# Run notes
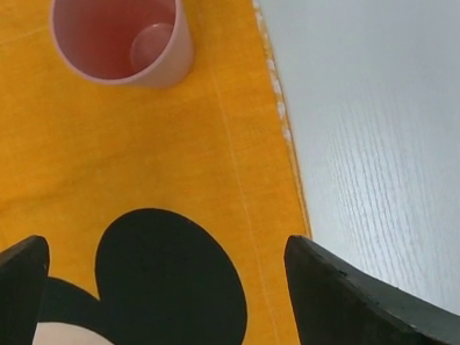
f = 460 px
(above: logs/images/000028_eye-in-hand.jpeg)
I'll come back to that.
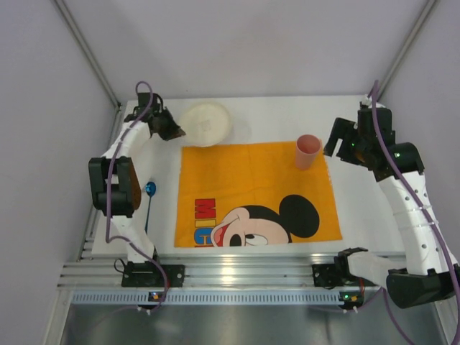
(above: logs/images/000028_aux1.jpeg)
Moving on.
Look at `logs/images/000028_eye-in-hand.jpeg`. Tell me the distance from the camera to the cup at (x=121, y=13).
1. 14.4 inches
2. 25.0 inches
1. 14.4 inches
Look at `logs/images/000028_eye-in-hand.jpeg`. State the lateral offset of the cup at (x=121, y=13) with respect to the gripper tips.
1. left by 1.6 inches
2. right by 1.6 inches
1. left by 1.6 inches
